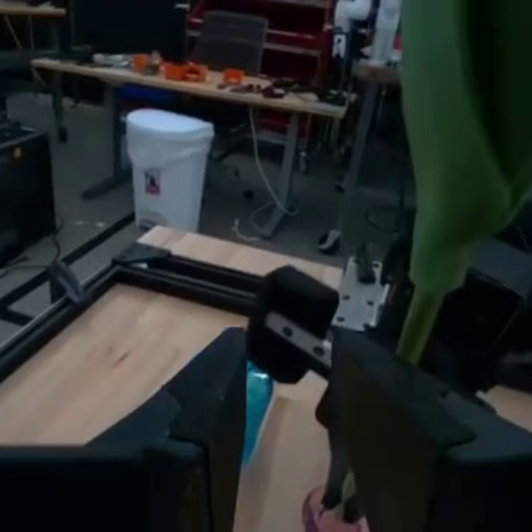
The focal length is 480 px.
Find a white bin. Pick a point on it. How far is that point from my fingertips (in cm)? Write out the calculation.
Where the fingertips would meet: at (295, 354), depth ≈ 11.0 cm
White bin: at (167, 135), depth ≈ 232.7 cm
Forward = object depth - fingertip depth = 232.7 - 11.0 = 221.7 cm
Right of the fingertips ≈ -41.7 cm
Down from the fingertips ≈ -67.8 cm
Straight-line distance = √(forward² + right² + down²) = √(221.7² + (-41.7)² + (-67.8)²) = 235.6 cm
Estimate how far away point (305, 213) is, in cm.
313.0
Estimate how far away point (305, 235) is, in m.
2.839
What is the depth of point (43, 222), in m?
2.426
